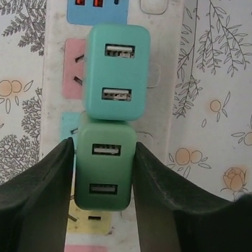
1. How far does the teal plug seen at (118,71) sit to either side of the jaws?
0.7 centimetres right.
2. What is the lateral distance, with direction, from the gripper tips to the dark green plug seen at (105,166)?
0.2 centimetres right.
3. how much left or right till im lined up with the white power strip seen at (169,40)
3.9 centimetres right.
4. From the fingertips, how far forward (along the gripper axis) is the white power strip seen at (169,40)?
5.5 centimetres.
